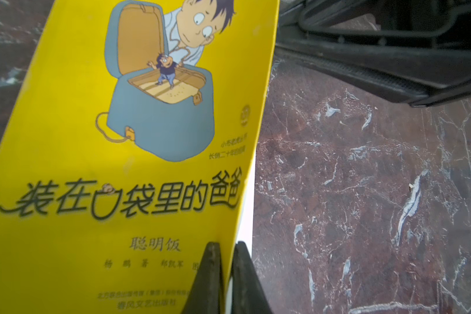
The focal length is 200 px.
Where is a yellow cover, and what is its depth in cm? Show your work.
Pixel: (104, 207)
Edges: (11, 117), (249, 167)
Apparent size = √((249 − 11)² + (167 − 117)²) = 243 px
Physical size ≈ 13.0 cm
Distance = focal length × physical size ÷ apparent size = 200 × 13.0 ÷ 243 = 10.7 cm
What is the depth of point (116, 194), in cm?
10.7
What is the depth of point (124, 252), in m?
0.099
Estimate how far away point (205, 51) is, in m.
0.129
